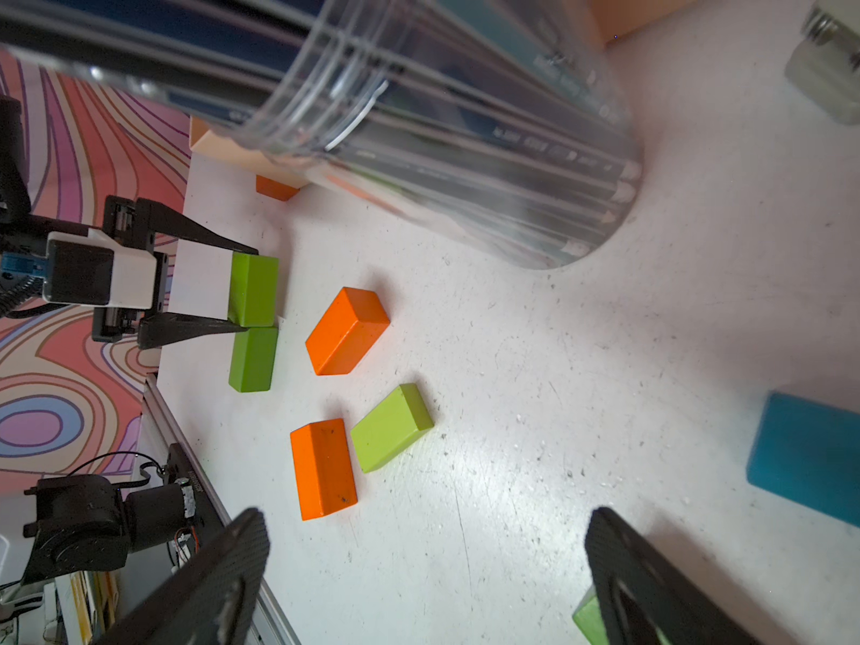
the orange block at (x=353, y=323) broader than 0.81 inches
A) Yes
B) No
A) Yes

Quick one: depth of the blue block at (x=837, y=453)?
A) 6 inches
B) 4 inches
B) 4 inches

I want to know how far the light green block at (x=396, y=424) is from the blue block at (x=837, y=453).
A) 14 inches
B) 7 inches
B) 7 inches

